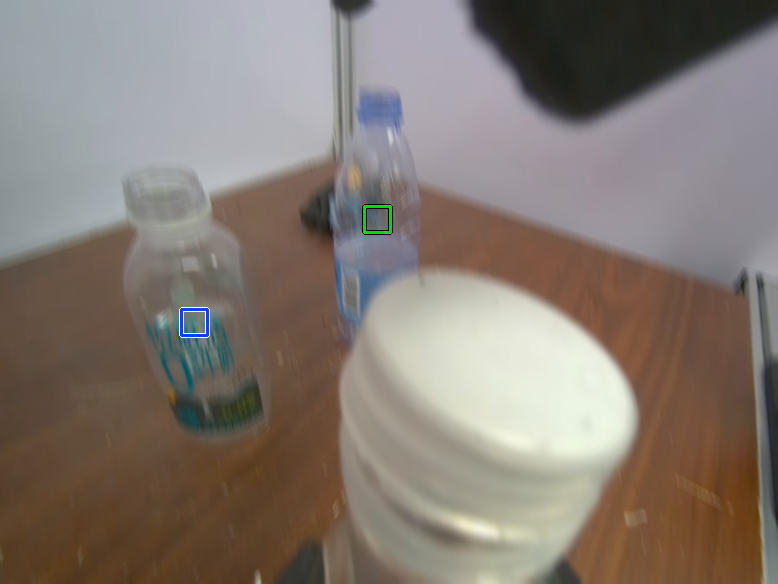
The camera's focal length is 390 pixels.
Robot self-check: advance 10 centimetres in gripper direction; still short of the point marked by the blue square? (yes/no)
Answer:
Yes
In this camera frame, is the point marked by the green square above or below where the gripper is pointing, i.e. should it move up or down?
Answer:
up
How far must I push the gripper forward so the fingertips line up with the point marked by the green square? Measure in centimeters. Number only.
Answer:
22.8
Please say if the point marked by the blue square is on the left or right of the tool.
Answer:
left
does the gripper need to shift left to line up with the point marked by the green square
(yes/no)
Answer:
Yes
